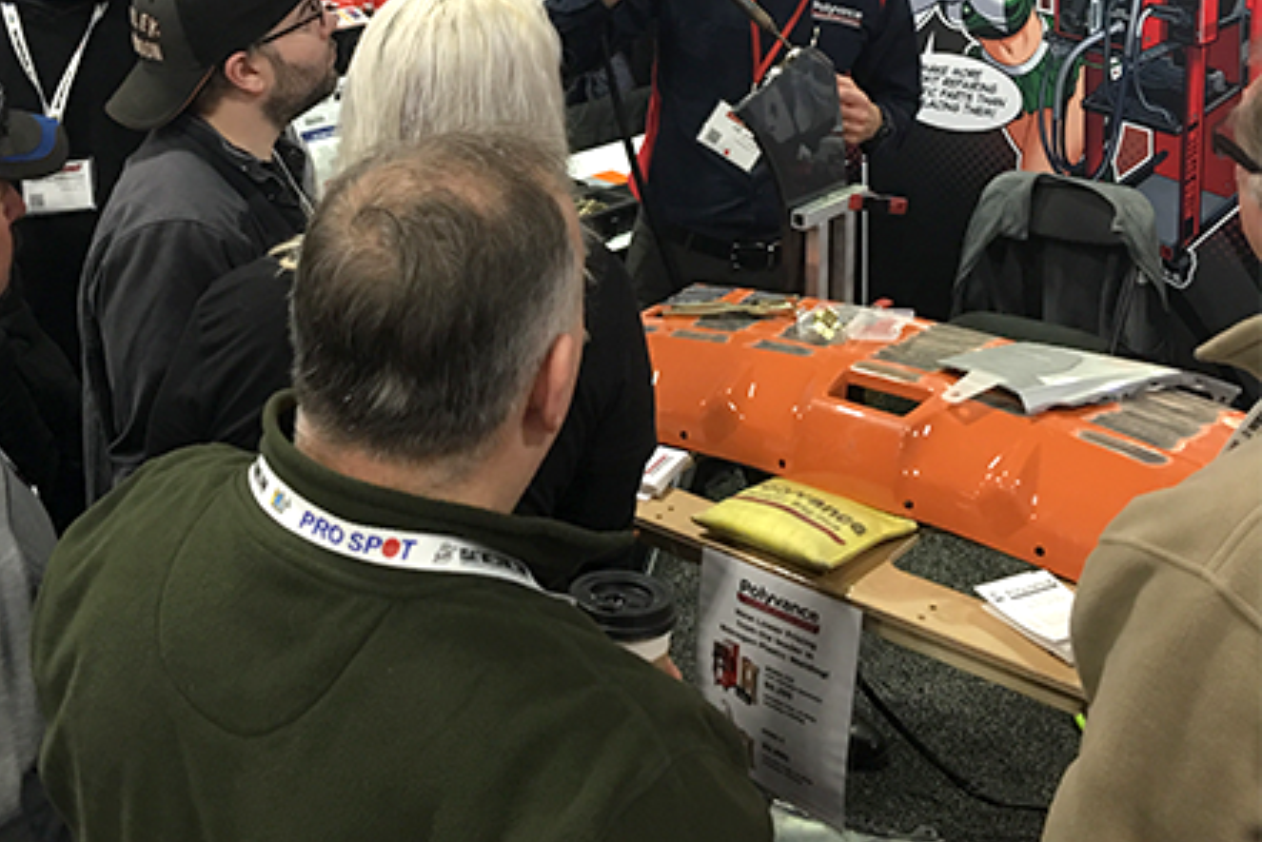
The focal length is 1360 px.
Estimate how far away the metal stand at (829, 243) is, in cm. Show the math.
Edge pixels: (840, 187), (827, 300)
Actual size: about 20.8 cm
Size in pixels = sqrt((840 - 827)^2 + (300 - 187)^2) = 114 px
Depth = focal length * actual size / size in pixels = 1360 * 20.8 / 114 = 248.1 cm
